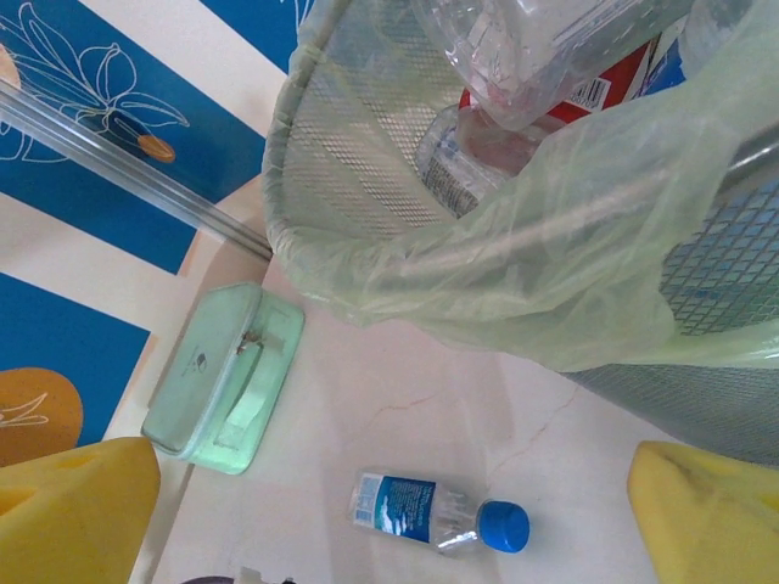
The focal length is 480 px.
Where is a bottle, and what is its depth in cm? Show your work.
Pixel: (422, 511)
Opposite edges: (432, 546), (449, 487)
Size in the image = sqrt((449 - 432)**2 + (546 - 487)**2) = 61 px
Actual size ~ 4.1 cm
Distance from the camera = focal length * actual size / size in the image = 480 * 4.1 / 61 = 32.3 cm
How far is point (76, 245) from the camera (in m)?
0.739
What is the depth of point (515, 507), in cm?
31.4
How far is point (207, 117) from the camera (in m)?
0.664
